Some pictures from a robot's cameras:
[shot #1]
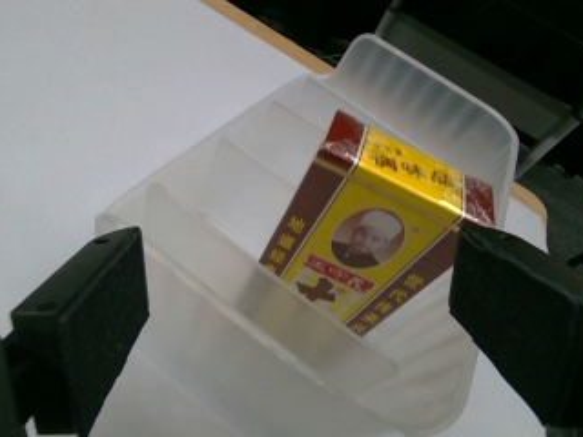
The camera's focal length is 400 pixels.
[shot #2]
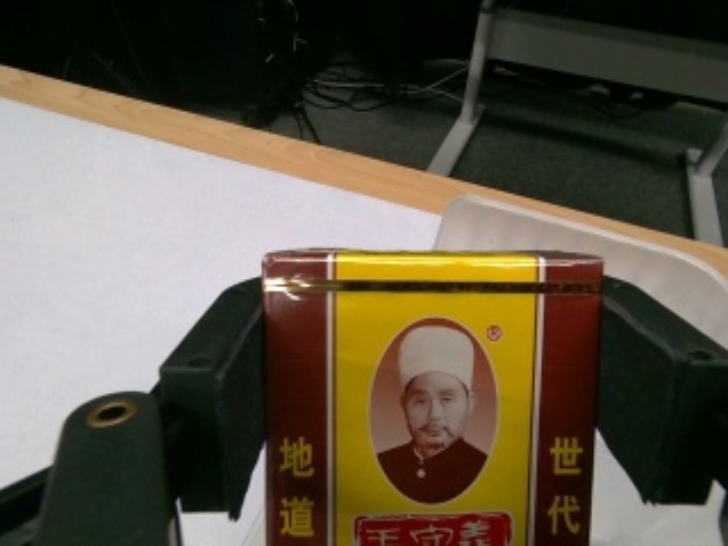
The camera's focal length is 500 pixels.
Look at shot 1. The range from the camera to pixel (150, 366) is 18.5 centimeters.
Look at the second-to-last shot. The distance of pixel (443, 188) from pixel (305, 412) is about 9.3 centimeters.
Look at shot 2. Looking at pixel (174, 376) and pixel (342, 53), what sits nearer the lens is pixel (174, 376).
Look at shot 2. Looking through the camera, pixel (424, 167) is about 153.5 centimeters away.
